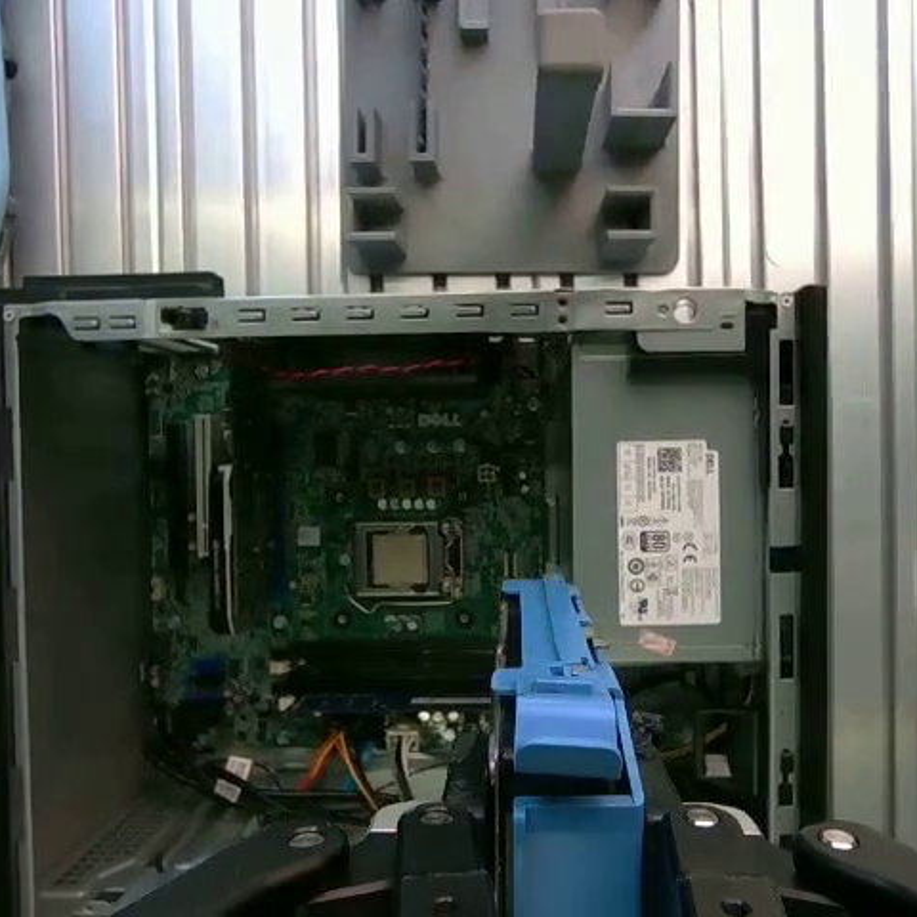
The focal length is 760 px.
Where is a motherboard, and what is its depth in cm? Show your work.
Position in the image: (348, 507)
Opposite edges: (152, 546), (549, 540)
Size in pixels = √((549 − 152)² + (546 − 540)²) = 397 px
Real size ≈ 24.5 cm
Depth = focal length × real size / size in pixels = 760 × 24.5 / 397 = 46.9 cm
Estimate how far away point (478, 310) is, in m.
0.30
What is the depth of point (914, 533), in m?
0.47
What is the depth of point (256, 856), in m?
0.10
